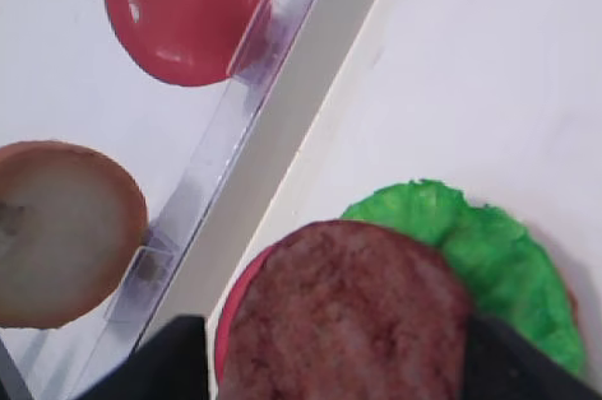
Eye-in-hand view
The distance separating the patty from the fingertips is 0.03 meters.
